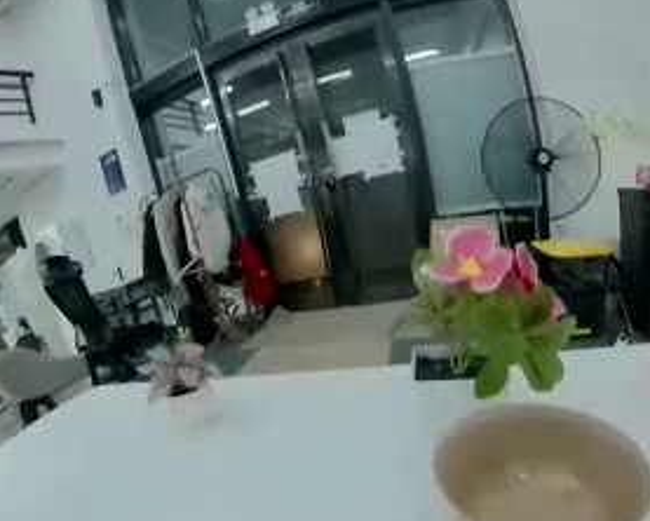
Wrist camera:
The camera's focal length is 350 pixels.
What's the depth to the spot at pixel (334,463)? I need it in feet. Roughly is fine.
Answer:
1 ft
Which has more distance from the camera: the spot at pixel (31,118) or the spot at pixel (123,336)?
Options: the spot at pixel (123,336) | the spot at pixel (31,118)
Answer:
the spot at pixel (31,118)
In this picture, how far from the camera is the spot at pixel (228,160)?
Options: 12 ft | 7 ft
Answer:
12 ft
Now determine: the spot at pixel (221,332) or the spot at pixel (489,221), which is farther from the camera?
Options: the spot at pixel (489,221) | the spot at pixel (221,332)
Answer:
the spot at pixel (221,332)
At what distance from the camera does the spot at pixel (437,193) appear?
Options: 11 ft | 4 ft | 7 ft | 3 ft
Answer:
11 ft
